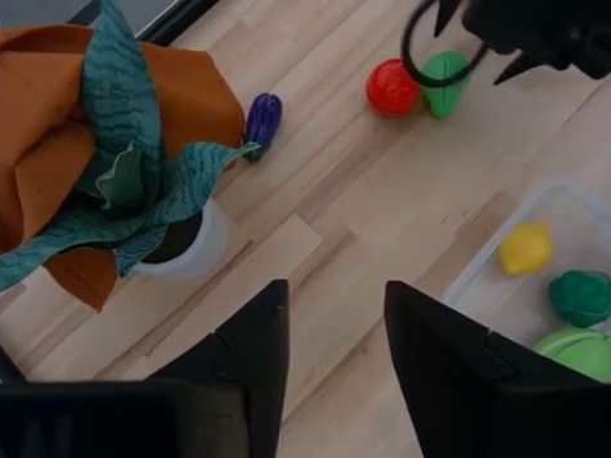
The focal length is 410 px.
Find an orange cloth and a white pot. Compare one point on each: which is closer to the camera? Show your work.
Orange cloth: pixel (1, 138), depth: about 22.6 cm
White pot: pixel (194, 262), depth: about 36.7 cm
Comparison: 22.6 < 36.7
Closer: orange cloth
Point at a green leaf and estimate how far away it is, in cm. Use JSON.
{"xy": [78, 228], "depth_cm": 26.0}
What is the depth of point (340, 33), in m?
0.473
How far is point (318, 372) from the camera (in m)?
0.391
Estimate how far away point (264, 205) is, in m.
0.431
